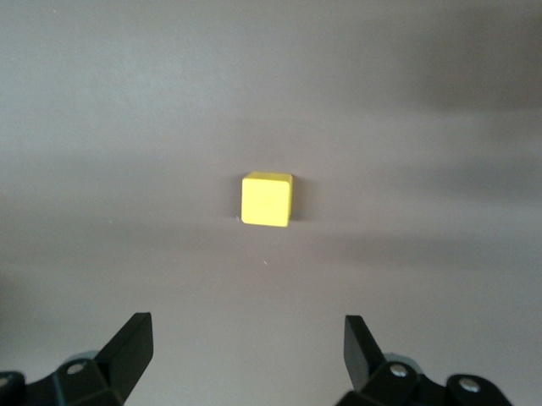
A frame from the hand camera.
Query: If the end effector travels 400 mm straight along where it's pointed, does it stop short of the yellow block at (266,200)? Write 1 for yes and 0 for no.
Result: 0
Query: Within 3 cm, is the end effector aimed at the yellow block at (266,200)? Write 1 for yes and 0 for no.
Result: 0
